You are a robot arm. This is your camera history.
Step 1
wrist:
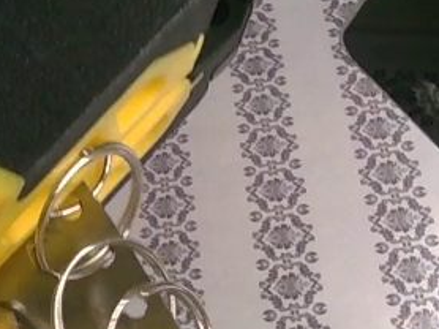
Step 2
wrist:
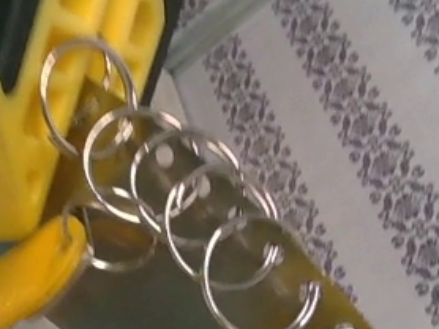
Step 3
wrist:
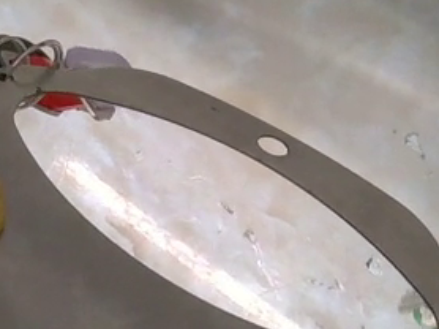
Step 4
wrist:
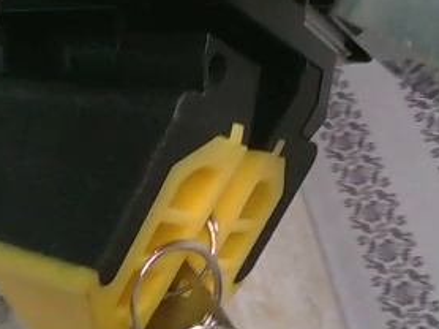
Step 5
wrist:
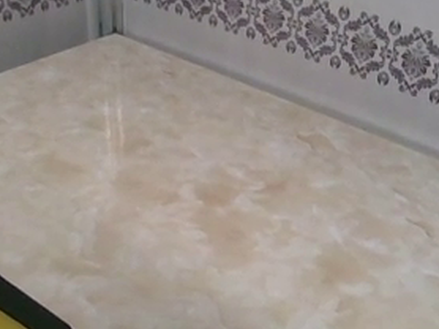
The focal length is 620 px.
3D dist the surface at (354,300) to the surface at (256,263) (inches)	3.1
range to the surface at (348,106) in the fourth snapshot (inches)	36.0
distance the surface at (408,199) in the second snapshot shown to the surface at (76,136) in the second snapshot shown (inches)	25.0
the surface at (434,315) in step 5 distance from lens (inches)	17.4
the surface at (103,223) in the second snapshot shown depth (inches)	4.6
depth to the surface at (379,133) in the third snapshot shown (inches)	10.3
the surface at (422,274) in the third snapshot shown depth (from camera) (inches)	6.3
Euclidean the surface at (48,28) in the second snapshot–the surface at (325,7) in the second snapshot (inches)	31.2
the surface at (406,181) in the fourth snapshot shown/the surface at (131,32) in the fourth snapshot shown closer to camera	surface at (131,32) in the fourth snapshot shown
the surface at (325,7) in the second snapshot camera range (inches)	33.8
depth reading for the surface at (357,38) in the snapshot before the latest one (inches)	3.8
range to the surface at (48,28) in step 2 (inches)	4.2
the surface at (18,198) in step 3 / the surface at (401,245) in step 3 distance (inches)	3.9
